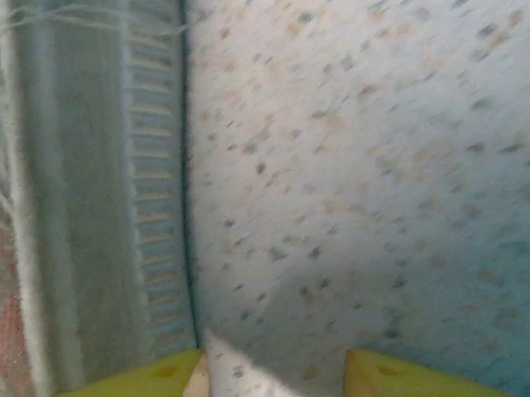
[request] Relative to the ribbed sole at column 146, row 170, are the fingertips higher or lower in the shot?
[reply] Lower.
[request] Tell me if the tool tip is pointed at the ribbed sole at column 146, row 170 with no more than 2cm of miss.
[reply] Nope.
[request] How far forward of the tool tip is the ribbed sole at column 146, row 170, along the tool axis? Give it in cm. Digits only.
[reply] 2.9
